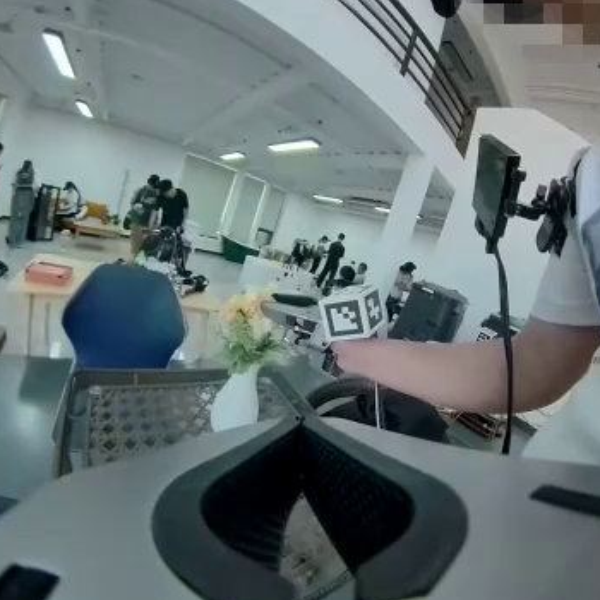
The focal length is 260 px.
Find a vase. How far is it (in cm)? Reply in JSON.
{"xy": [234, 402], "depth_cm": 50.1}
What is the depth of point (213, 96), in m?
3.018
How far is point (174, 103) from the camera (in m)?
3.404
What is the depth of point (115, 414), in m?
0.475
